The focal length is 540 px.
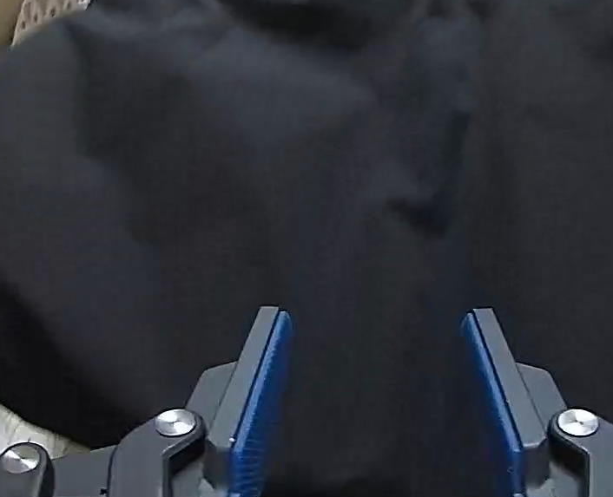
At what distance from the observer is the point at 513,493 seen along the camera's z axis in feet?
0.230

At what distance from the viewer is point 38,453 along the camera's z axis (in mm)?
75

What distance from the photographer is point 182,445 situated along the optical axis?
0.258ft

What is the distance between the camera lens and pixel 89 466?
78mm

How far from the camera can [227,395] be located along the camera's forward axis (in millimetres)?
92

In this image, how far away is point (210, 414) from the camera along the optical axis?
88 millimetres
